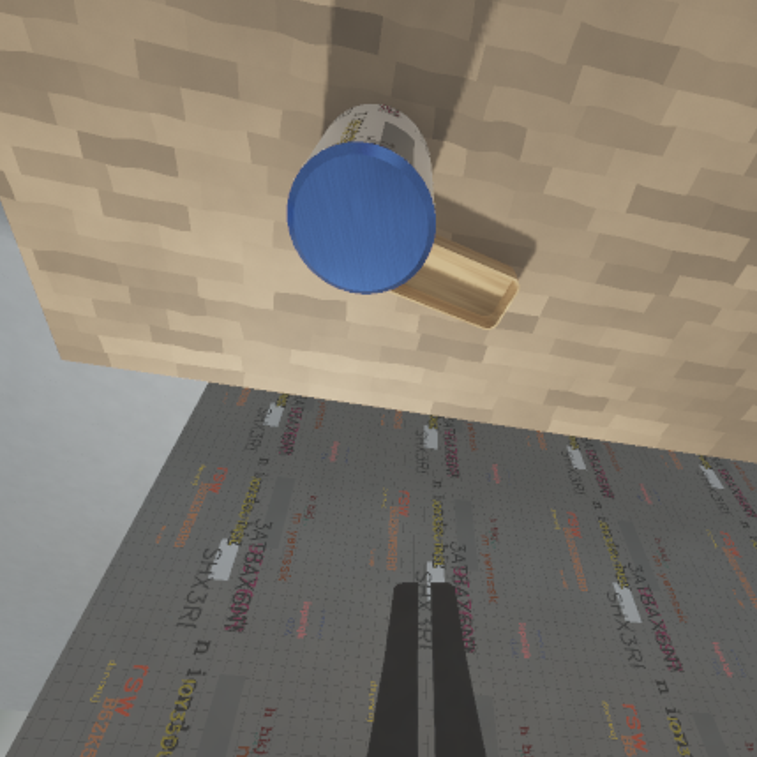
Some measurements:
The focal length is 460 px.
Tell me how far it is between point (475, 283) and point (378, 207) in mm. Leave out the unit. 156
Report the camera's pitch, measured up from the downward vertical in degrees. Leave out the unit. 38
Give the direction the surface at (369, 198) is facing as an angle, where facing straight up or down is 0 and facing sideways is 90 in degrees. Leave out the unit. 0
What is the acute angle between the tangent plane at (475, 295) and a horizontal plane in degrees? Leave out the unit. 0
